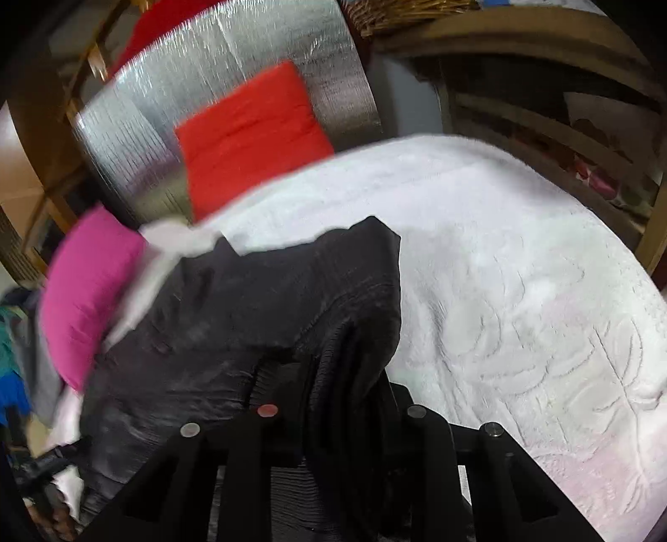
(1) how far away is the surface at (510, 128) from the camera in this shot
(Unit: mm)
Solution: About 517 mm
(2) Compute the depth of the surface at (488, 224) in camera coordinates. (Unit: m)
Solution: About 0.24 m
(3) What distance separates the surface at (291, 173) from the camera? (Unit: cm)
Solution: About 56 cm
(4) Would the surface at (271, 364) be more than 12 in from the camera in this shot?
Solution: No
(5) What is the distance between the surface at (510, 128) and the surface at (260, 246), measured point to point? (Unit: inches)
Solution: About 28 in
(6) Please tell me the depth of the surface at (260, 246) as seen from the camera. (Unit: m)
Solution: About 0.35 m
